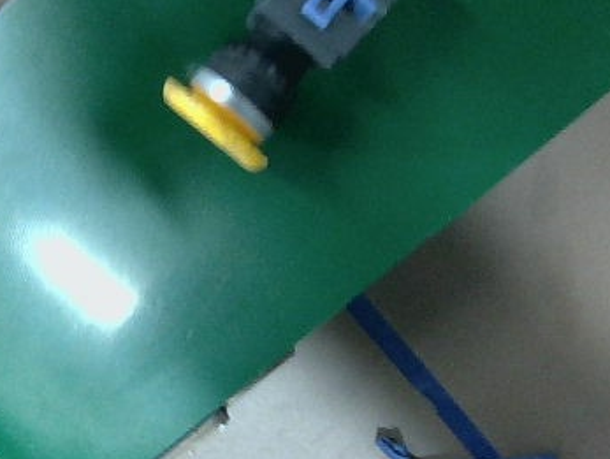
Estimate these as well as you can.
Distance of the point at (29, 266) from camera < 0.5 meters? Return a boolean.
True
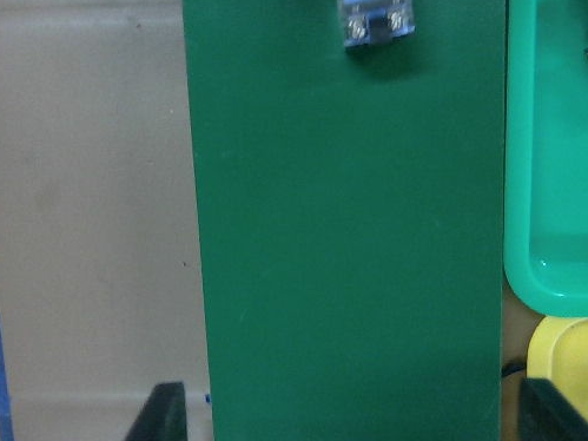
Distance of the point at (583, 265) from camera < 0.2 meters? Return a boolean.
False
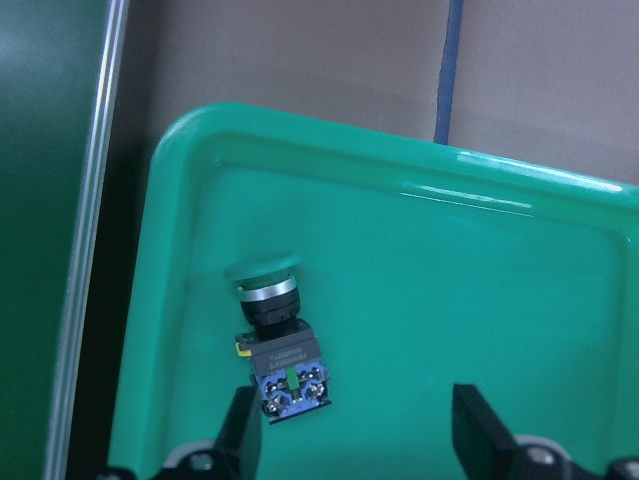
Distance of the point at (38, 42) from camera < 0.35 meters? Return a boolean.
True
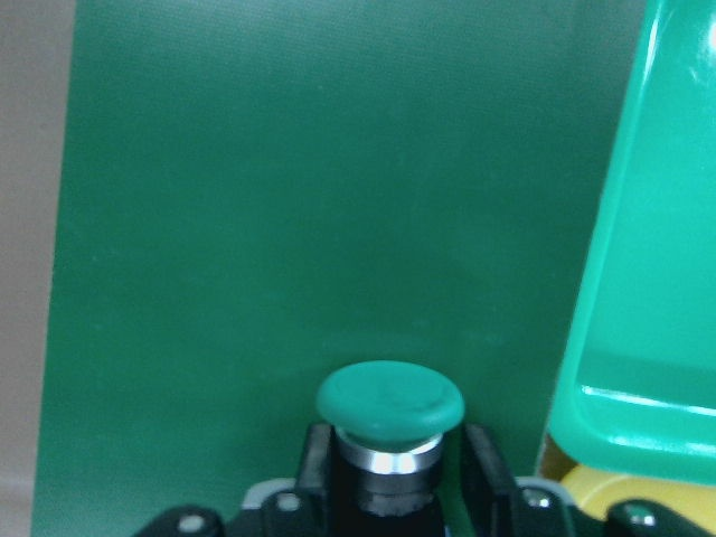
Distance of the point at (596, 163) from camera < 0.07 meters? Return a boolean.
False
